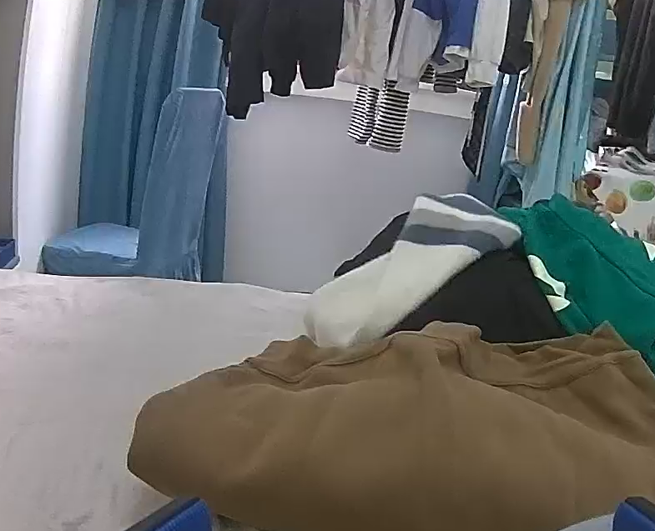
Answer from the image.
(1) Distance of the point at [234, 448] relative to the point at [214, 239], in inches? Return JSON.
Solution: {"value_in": 78.2}
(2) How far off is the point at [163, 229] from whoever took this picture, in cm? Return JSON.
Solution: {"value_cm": 182.8}
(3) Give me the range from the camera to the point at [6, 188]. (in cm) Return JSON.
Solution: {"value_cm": 160.5}
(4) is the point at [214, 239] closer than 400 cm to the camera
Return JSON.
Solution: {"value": true}
